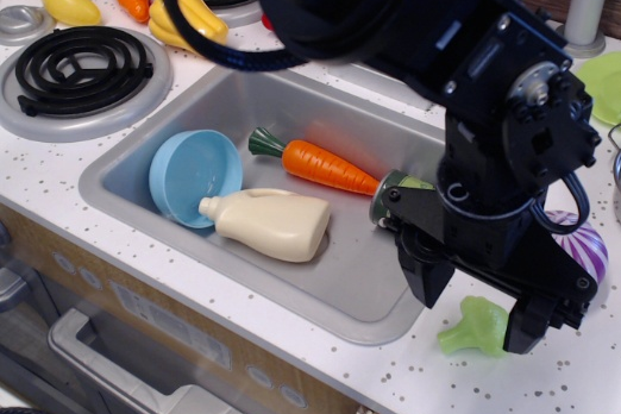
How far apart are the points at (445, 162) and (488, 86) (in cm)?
8.2
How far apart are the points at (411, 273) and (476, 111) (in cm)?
14.9
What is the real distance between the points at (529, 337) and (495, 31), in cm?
17.5
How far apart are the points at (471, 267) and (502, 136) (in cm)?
8.2
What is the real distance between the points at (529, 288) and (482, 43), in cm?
15.6
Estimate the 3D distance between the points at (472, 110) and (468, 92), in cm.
1.0
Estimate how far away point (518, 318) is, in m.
0.316
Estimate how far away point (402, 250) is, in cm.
33.3
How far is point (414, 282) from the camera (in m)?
0.352
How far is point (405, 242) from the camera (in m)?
0.333
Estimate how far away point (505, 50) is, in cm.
19.7
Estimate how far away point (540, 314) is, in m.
0.306
